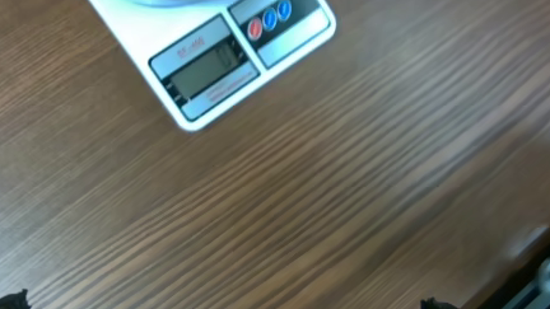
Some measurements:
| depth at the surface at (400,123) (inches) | 14.3 |
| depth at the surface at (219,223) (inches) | 12.5 |
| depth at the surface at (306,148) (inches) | 13.4 |
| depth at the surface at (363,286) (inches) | 13.5 |
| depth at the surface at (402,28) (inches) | 14.7 |
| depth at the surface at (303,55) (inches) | 13.7 |
